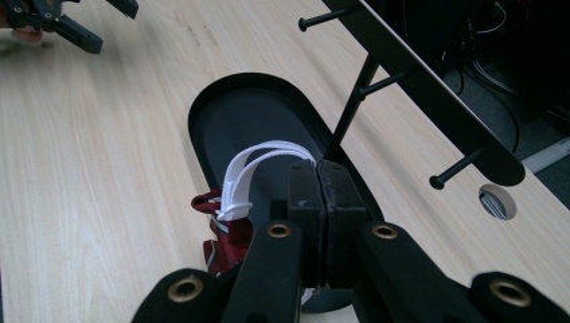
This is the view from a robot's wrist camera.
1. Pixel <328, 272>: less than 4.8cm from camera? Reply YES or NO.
NO
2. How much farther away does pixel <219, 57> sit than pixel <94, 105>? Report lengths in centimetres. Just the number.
7.0
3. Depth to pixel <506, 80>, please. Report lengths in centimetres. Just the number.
153.0
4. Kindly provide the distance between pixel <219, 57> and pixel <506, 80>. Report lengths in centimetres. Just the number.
169.6
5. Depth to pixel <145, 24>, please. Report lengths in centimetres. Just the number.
45.2
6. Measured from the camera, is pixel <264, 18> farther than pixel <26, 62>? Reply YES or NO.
YES
